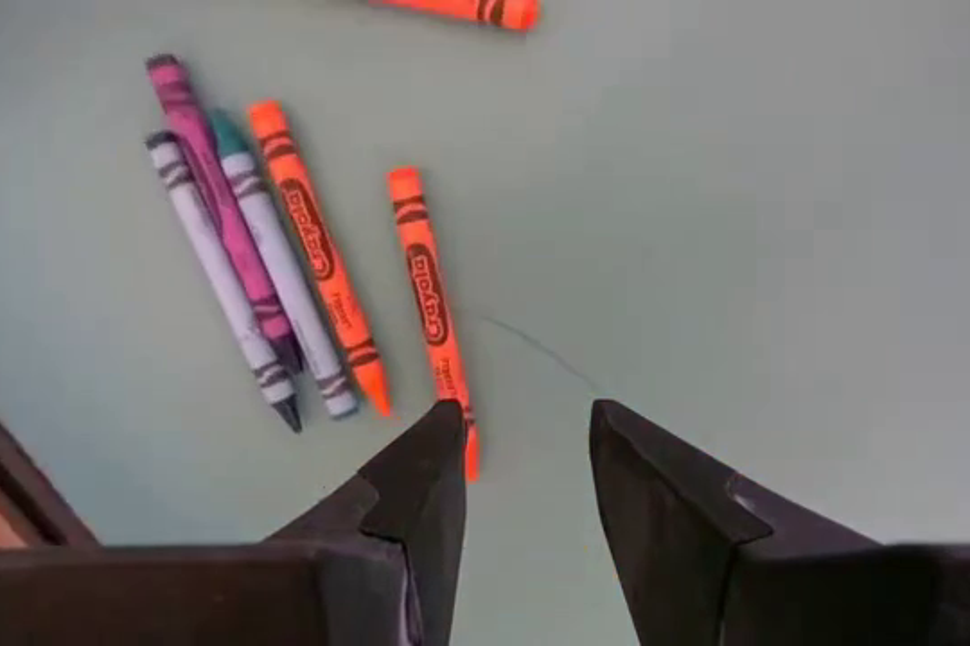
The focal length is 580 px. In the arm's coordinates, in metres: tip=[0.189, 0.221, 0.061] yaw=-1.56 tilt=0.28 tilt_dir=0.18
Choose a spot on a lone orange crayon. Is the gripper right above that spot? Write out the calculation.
Lone orange crayon: at (430, 305)
Where the gripper would land: (521, 391)
Offset right in the image ~ -0.025 m
Offset up in the image ~ 0.022 m
Image right, in the arm's axes = (cos(yaw), sin(yaw)) = (cos(-1.56), sin(-1.56)) = (0.011, -1.000)
Image up, in the arm's axes = (-sin(yaw), cos(yaw)) = (1.000, 0.011)
Move = offset right * image right + offset up * image up = -0.025 * (0.011, -1.000) + 0.022 * (1.000, 0.011) = (0.022, 0.025) m
Target = tip + move = (0.189, 0.221) + (0.022, 0.025) = (0.211, 0.246) m
Length of the move = sqrt(0.022**2 + 0.025**2) = 0.033 m
Lined up (within 0.02 m)? 0.033 >= 0.02, so no
